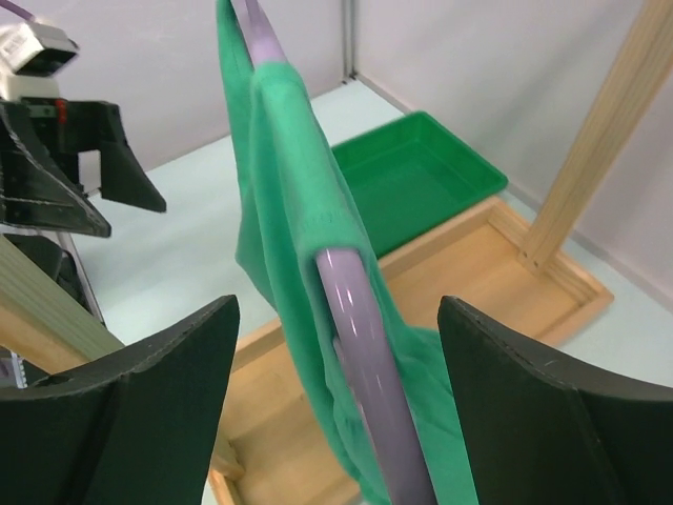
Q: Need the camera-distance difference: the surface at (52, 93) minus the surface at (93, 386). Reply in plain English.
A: By about 30.3 centimeters.
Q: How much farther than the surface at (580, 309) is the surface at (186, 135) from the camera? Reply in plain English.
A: That's about 35.9 centimeters.
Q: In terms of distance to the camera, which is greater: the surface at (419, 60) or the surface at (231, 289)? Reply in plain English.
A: The surface at (419, 60) sits farther back.
